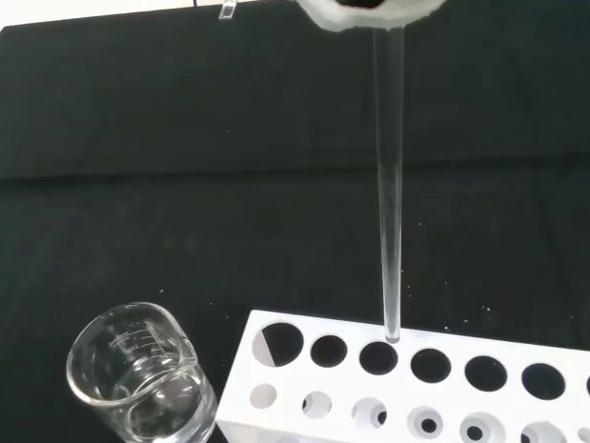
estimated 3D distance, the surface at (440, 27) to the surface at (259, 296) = 42 cm
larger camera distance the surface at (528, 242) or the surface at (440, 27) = the surface at (440, 27)
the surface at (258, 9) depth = 79 cm
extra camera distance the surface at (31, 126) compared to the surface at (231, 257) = 18 cm
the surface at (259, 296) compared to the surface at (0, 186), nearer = the surface at (259, 296)
